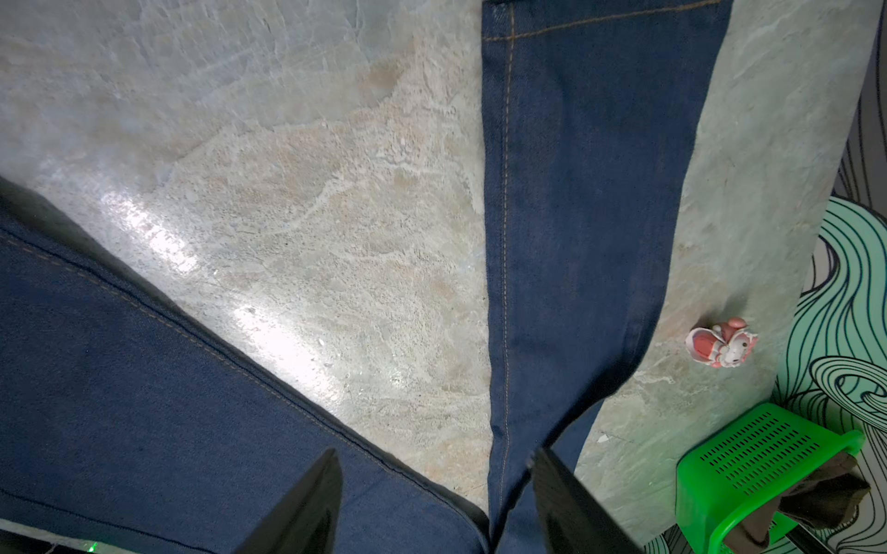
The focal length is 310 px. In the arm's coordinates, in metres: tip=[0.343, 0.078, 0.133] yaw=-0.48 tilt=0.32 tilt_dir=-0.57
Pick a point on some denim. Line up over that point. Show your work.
Denim: pixel (598, 72)
Spot straight below the gripper: (372, 275)
Offset right in the picture ≈ 0.144 m
Offset up in the picture ≈ 0.105 m
Picture right, in the arm's axes = (cos(yaw), sin(yaw)) = (cos(-0.48), sin(-0.48)) = (0.887, -0.462)
Picture up, in the arm's axes = (-sin(yaw), cos(yaw)) = (0.462, 0.887)
Move = offset right · picture right + offset up · picture up = 0.144 · (0.887, -0.462) + 0.105 · (0.462, 0.887) = (0.176, 0.027) m
Goal = tip + move = (0.343, 0.078) + (0.176, 0.027) = (0.519, 0.105) m
Distance to move = √(0.176² + 0.027²) = 0.178 m
Already lined up (within 0.02 m)? 0.178 ≥ 0.02, so no
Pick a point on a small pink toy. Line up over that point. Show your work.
Small pink toy: pixel (719, 347)
Spot straight below the gripper: (372, 275)
Offset right in the picture ≈ 0.351 m
Offset up in the picture ≈ -0.123 m
Picture right, in the arm's axes = (cos(yaw), sin(yaw)) = (cos(-0.48), sin(-0.48)) = (0.887, -0.462)
Picture up, in the arm's axes = (-sin(yaw), cos(yaw)) = (0.462, 0.887)
Move = offset right · picture right + offset up · picture up = 0.351 · (0.887, -0.462) + (-0.123) · (0.462, 0.887) = (0.255, -0.271) m
Goal = tip + move = (0.343, 0.078) + (0.255, -0.271) = (0.598, -0.193) m
Distance to move = √(0.255² + (-0.271)²) = 0.372 m
Already lined up (within 0.02 m)? 0.372 ≥ 0.02, so no
